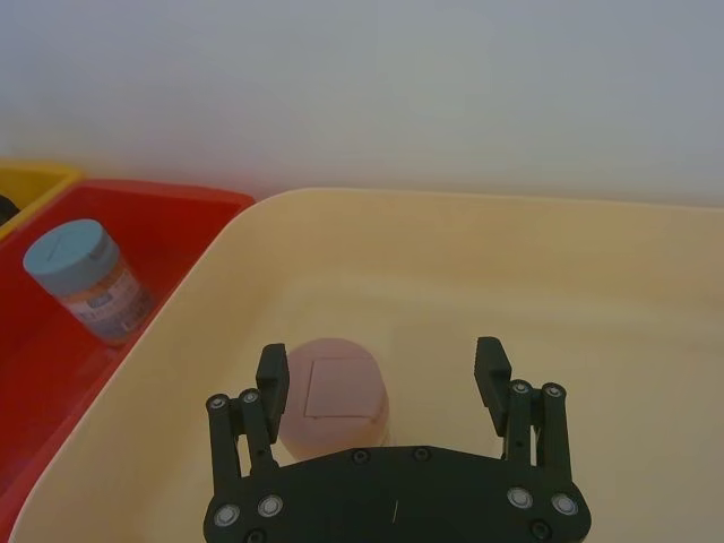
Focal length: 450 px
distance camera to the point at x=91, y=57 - 0.320 metres.
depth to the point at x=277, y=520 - 0.099 metres.
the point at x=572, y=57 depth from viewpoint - 0.219 metres.
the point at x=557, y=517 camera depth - 0.099 metres.
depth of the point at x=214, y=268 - 0.261 metres.
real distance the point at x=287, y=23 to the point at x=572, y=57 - 0.156 metres.
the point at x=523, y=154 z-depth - 0.264 metres.
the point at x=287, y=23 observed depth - 0.254 metres.
